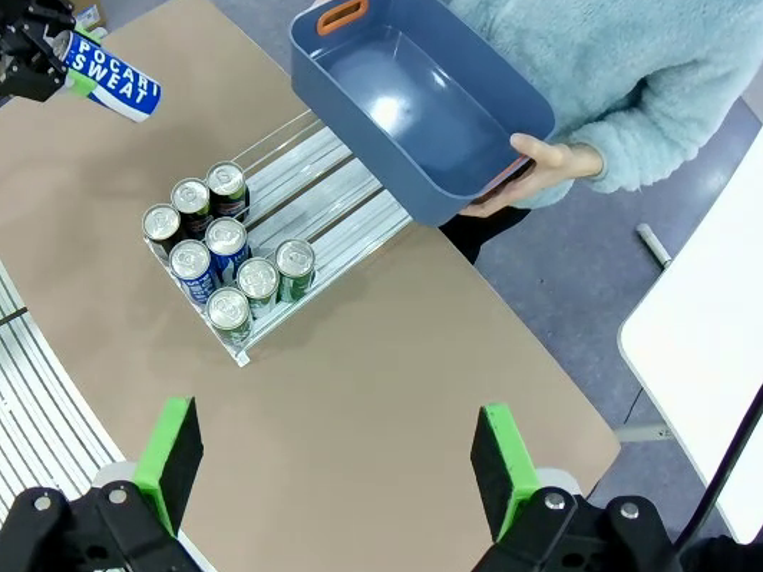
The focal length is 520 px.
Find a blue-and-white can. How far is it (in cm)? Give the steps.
Position in the image: (225, 235)
Edges: (213, 255), (247, 243)
Size in pixels = sqrt((247 - 213)^2 + (255 - 243)^2) = 36 px
Physical size ≈ 4.4 cm
Depth = focal length * physical size / size in pixels = 520 * 4.4 / 36 = 63.6 cm
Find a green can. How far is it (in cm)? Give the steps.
Position in the image: (225, 307)
Edges: (214, 326), (249, 306)
Size in pixels = sqrt((249 - 214)^2 + (326 - 306)^2) = 40 px
Physical size ≈ 4.8 cm
Depth = focal length * physical size / size in pixels = 520 * 4.8 / 40 = 62.4 cm
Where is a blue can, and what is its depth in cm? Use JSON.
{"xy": [98, 76], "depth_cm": 45.2}
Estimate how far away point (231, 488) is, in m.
0.673
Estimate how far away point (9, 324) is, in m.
0.835
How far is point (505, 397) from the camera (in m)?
0.742
